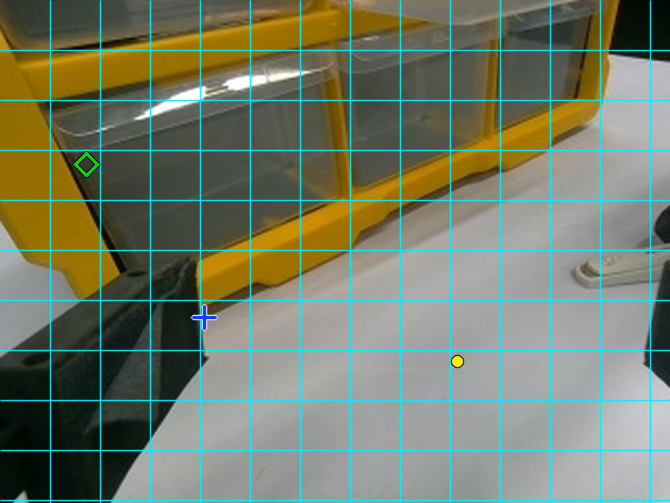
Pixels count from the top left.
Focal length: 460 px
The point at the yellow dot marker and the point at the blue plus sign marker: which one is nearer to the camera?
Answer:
I'd say the point at the yellow dot marker.
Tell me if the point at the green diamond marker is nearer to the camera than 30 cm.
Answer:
yes
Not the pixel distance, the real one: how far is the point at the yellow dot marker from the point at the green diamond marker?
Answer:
Just about 16.4 cm.
